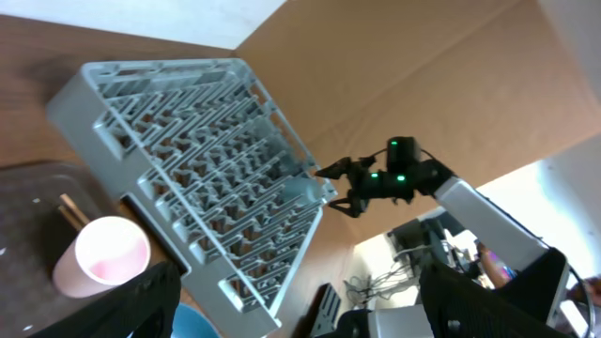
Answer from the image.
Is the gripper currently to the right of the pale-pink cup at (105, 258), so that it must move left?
yes

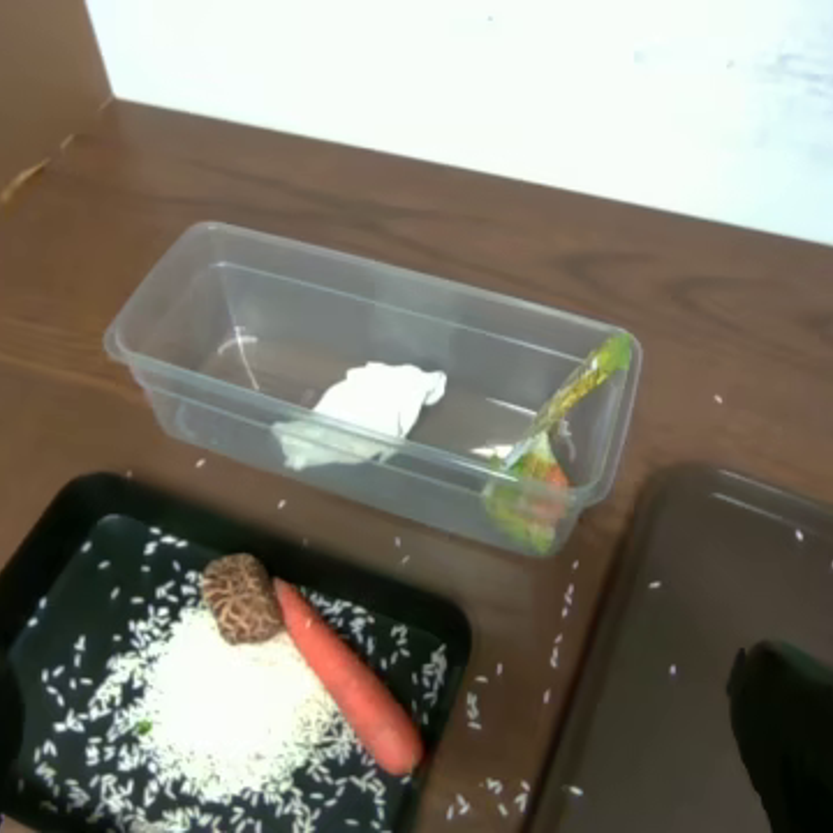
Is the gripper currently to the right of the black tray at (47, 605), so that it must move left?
yes

